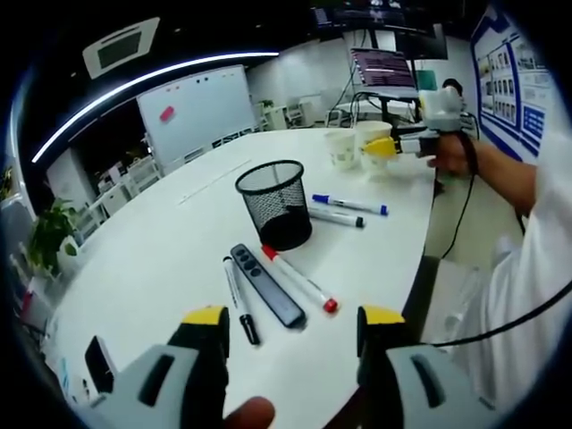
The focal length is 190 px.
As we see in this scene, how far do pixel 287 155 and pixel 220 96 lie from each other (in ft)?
3.505

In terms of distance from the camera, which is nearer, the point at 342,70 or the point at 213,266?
the point at 213,266

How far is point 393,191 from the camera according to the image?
0.309 meters

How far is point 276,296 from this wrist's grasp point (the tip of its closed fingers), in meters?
0.072

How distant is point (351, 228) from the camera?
0.859ft

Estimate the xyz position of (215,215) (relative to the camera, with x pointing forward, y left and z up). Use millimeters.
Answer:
(379, 164, 4)

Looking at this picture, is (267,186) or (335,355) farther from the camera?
(267,186)

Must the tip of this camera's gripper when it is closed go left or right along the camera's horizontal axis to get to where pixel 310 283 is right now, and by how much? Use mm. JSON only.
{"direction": "right", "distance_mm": 21}

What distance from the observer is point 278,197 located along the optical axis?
207 millimetres

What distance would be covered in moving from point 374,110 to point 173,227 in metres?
2.089

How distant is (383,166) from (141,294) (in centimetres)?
50.5

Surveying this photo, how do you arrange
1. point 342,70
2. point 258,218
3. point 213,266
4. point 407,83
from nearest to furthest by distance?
point 258,218 → point 213,266 → point 407,83 → point 342,70

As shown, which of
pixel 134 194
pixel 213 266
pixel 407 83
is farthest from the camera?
pixel 134 194

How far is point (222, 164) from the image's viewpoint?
27.57 inches

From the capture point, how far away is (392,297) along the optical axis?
164 millimetres

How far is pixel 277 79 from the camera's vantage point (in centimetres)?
474.0

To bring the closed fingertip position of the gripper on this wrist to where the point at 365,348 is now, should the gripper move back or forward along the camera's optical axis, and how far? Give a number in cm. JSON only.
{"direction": "back", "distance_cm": 5.7}

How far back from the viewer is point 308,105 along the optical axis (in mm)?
4384

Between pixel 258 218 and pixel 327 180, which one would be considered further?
pixel 327 180

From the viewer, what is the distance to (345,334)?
14.7cm

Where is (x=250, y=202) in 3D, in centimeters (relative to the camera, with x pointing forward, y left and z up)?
(21.4, 4.9, 1.8)

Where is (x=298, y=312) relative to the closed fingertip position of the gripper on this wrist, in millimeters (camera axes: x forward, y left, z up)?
(42, -8, -41)

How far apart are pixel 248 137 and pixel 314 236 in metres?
1.056

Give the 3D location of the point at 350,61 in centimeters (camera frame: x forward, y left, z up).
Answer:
(323.8, -141.4, 381.8)

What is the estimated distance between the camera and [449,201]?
1.297m

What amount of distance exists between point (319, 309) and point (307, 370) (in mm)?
66

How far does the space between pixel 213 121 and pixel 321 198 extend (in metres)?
1.296
